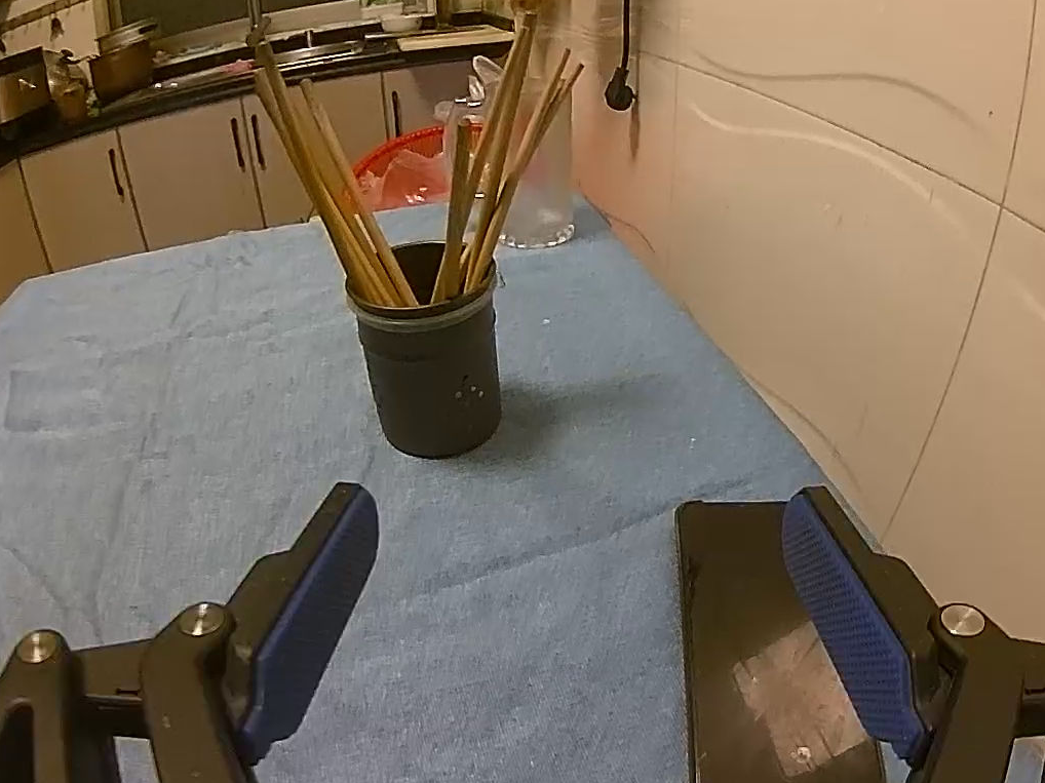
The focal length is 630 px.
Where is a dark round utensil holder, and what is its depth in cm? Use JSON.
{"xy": [434, 361], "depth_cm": 31.4}
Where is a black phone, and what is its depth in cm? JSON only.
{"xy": [765, 664], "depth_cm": 22.4}
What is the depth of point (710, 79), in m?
0.59
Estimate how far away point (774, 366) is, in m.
0.56
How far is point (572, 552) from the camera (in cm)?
29.0
